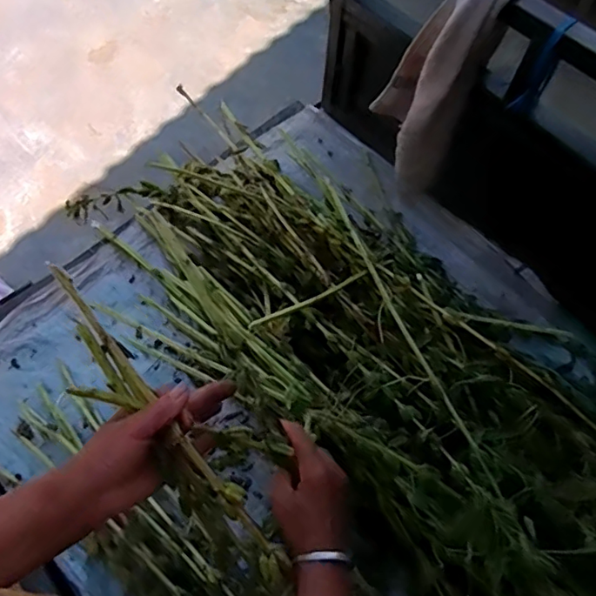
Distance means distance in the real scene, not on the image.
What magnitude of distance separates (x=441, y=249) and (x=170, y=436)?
733 millimetres

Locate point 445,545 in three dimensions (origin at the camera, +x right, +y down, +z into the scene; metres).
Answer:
(0.185, 0.313, 0.683)

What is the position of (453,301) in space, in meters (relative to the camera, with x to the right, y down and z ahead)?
(0.263, 0.006, 0.921)

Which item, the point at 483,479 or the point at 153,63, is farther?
the point at 153,63

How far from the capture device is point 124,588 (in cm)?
71.7

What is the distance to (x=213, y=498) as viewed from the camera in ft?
1.503

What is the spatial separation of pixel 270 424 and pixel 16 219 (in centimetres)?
145.7

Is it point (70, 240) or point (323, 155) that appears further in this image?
point (70, 240)

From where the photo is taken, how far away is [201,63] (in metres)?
2.050

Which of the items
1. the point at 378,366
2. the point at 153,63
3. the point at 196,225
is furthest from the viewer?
the point at 153,63

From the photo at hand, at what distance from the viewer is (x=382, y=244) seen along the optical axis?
3.104 feet

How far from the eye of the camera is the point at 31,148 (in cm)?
181.1

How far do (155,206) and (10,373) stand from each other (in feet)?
1.290

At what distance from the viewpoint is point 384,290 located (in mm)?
815

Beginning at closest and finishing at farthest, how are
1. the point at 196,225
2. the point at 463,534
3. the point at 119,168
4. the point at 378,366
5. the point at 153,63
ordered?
1. the point at 463,534
2. the point at 378,366
3. the point at 196,225
4. the point at 119,168
5. the point at 153,63

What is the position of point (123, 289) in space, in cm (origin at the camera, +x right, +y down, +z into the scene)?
(-31.7, -1.6, 96.7)

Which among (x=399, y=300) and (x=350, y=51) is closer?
(x=399, y=300)

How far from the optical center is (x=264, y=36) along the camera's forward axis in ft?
7.104

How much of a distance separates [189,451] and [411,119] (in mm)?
661

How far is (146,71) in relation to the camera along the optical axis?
1.985 m

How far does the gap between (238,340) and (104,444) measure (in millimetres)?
165

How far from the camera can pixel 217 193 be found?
990 mm

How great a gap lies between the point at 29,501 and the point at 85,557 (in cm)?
43.5
